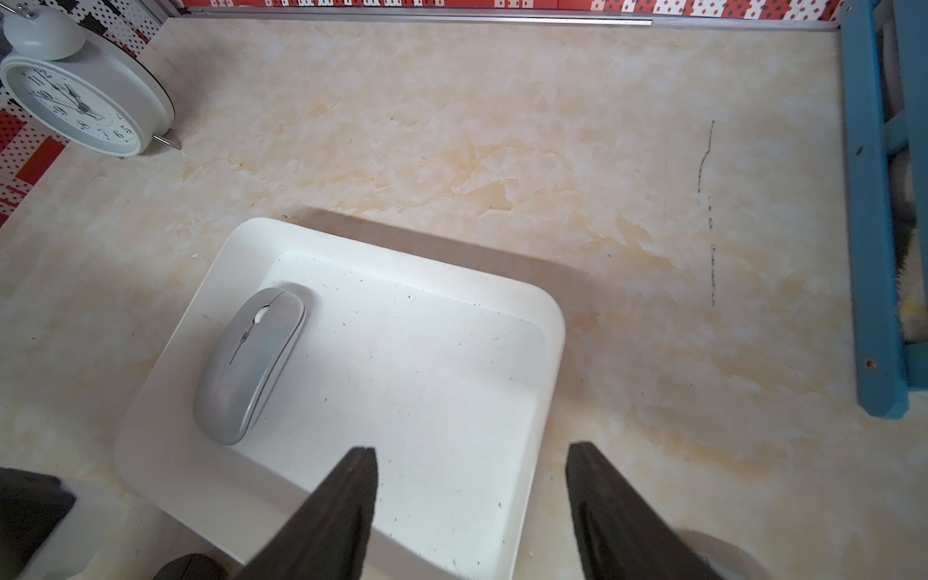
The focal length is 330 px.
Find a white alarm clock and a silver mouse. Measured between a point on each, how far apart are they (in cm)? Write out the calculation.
White alarm clock: pixel (80, 106), depth ≈ 33.6 cm
Silver mouse: pixel (251, 361), depth ≈ 23.8 cm
Offset in the image plane ≈ 33.1 cm
Depth offset = 33.6 - 23.8 = 9.8 cm
Total distance = √(offset in the image plane² + depth offset²) = √(33.1² + 9.8²) = 34.5 cm
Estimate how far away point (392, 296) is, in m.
0.261
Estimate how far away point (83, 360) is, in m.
0.306
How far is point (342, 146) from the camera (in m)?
0.337
